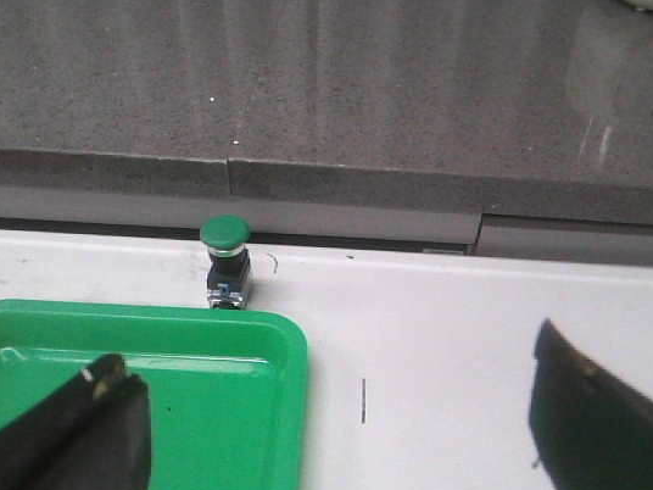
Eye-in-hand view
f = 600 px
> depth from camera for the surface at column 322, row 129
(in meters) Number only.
0.550
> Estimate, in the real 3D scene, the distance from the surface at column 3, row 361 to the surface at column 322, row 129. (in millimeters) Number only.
321
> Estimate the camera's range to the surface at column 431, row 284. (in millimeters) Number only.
534
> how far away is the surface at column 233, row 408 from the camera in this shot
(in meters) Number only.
0.427
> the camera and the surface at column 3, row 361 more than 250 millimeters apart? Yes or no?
Yes.
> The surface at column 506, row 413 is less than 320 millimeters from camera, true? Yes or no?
No.
